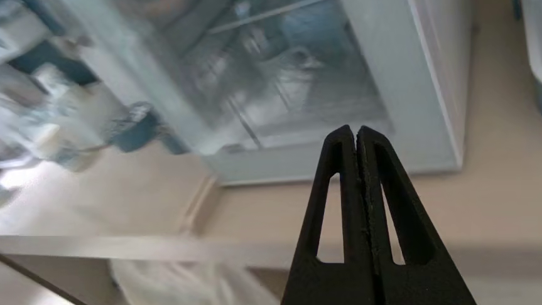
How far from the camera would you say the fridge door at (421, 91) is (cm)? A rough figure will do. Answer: 41 centimetres from the camera.
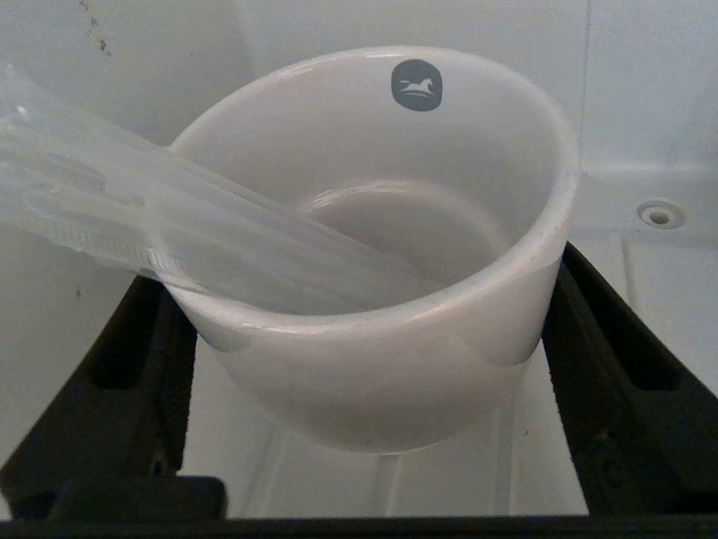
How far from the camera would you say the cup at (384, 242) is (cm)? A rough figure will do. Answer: 14 centimetres from the camera.
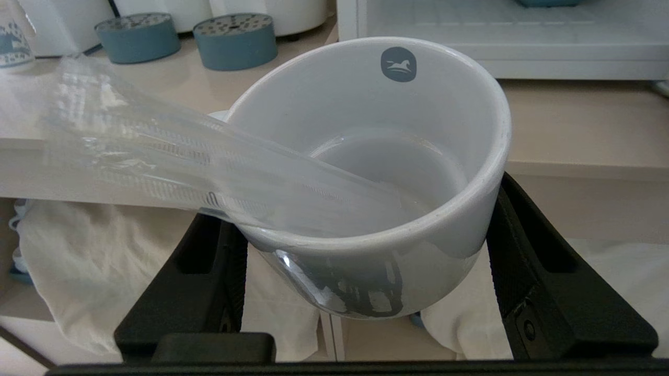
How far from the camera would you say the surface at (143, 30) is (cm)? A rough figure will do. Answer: 53 centimetres from the camera.
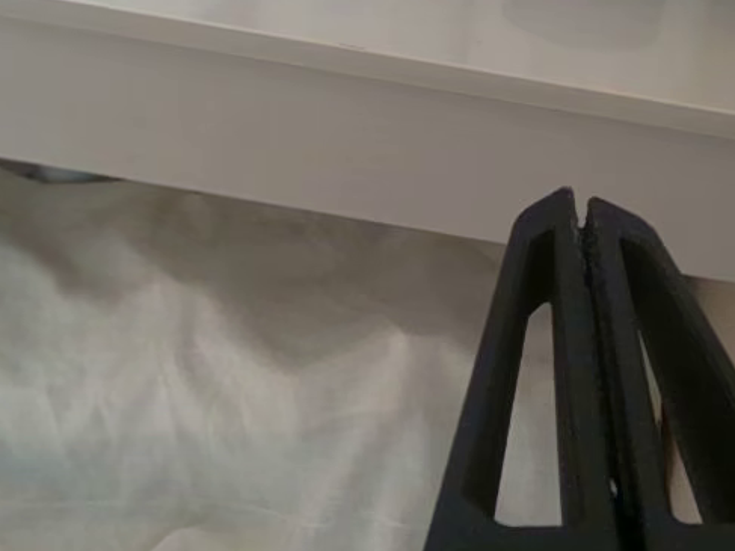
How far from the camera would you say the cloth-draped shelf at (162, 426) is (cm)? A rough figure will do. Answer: 83 centimetres from the camera.
